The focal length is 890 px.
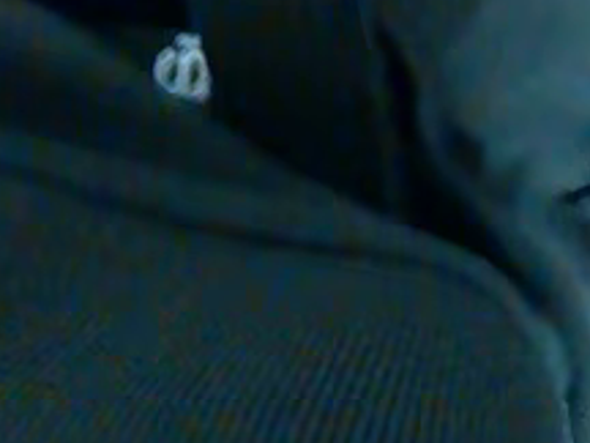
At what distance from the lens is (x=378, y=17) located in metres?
0.213

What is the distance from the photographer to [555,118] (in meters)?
0.220

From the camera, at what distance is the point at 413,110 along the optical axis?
219 millimetres

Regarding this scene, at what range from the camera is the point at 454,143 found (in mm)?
220

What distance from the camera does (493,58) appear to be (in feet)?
0.714

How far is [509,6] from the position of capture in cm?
21.8

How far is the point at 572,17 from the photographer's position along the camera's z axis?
8.65 inches

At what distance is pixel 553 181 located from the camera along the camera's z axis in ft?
0.725
